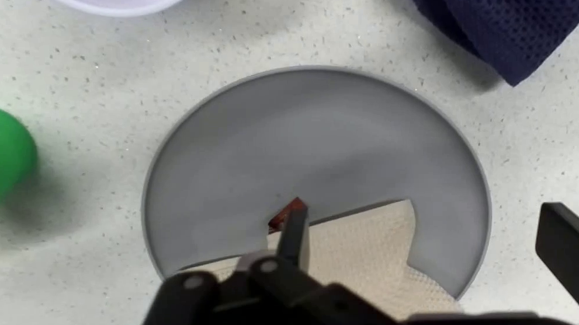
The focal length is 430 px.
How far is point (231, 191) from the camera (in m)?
0.324
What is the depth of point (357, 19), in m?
0.275
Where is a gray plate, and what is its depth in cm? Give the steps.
Pixel: (316, 131)
Edges: (150, 166), (486, 188)
Size in the image = sqrt((486 - 150)^2 + (188 - 166)^2) = 337 px
Physical size ≈ 24.2 cm
Distance = focal length * physical size / size in the image = 430 * 24.2 / 337 = 30.9 cm
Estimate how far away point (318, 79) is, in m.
0.280
